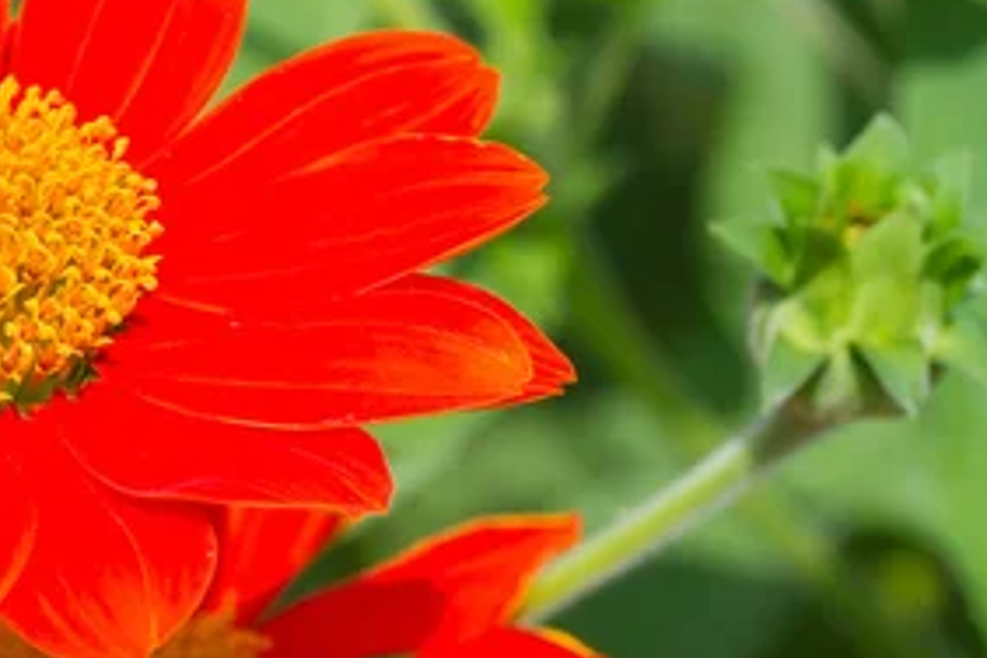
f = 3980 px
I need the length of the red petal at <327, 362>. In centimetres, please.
~2.6 centimeters
